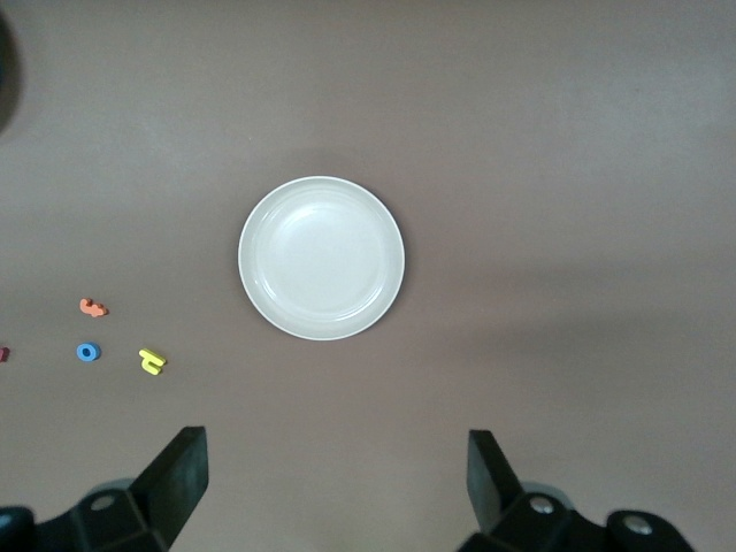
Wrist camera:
What is the distance between the camera and pixel (650, 442)?
A) 59.2cm B) 8.9cm C) 16.7cm D) 31.5cm
A
Work out how far pixel (523, 280) is from the camera's viewpoint.
A) 121.3cm B) 55.5cm C) 25.4cm
B
Which one's nearer, pixel (163, 451) or pixel (685, 204)?
A) pixel (685, 204) B) pixel (163, 451)
B
How far away does pixel (661, 175) sit from the point where this was shot?
A) 26.4cm B) 6.6cm C) 52.9cm D) 13.2cm
C
How far away from the viewer does pixel (614, 54) sit?
A) 33.9cm B) 50.5cm
B
